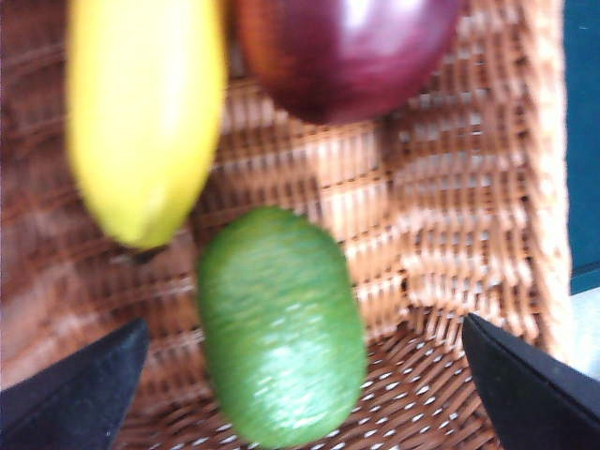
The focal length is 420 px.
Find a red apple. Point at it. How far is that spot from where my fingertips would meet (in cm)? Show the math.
Where the fingertips would meet: at (310, 327), depth ≈ 12.3 cm
Red apple: at (336, 61), depth ≈ 10.5 cm
Ahead = object depth - fingertip depth = 10.5 - 12.3 = -1.8 cm
Right of the fingertips ≈ 0.6 cm
Down from the fingertips ≈ -7.0 cm
Straight-line distance = sqrt(ahead^2 + right^2 + down^2) = sqrt((-1.8)^2 + 0.6^2 + (-7.0)^2) = 7.3 cm
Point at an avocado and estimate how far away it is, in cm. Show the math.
Pixel: (286, 352)
Edges: (205, 347), (356, 304)
Apparent span = sqrt((356 - 205)^2 + (347 - 304)^2) = 157 px
Actual span ≈ 4.9 cm
Depth = focal length * actual span / apparent span = 420 * 4.9 / 157 = 13.1 cm
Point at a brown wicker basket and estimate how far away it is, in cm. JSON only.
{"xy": [441, 196], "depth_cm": 15.6}
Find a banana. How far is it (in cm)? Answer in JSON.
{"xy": [146, 74], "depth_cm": 11.1}
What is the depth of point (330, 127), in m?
0.164
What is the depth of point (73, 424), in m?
0.090
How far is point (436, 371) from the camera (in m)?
0.168
